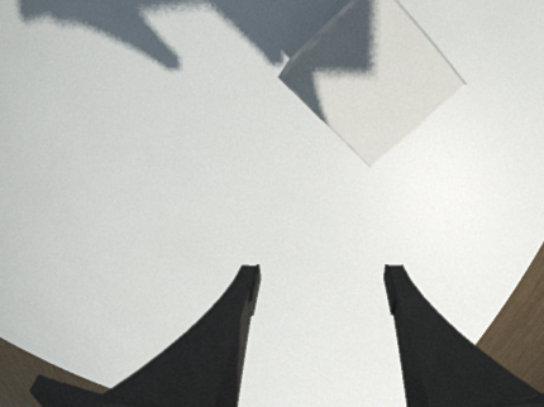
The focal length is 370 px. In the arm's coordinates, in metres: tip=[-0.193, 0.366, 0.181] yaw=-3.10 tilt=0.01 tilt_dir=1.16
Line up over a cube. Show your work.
Cube: at (372, 73)
Spot straight below the gripper: (322, 164)
Error right in the picture ≈ 0.018 m
Error up in the picture ≈ 0.057 m
Picture right, in the arm's axes = (cos(yaw), sin(yaw)) = (cos(-3.10), sin(-3.10)) = (-0.999, -0.042)
Picture up, in the arm's axes = (-sin(yaw), cos(yaw)) = (0.042, -0.999)
Move = error right × picture right + error up × picture up = 0.018 × (-0.999, -0.042) + 0.057 × (0.042, -0.999) = (-0.016, -0.058) m
New position = tip + move = (-0.193, 0.366) + (-0.016, -0.058) = (-0.209, 0.308) m
Distance to move = √((-0.016)² + (-0.058)²) = 0.060 m
Lined up to begin with (within 0.02 m)? 0.060 ≥ 0.02, so no
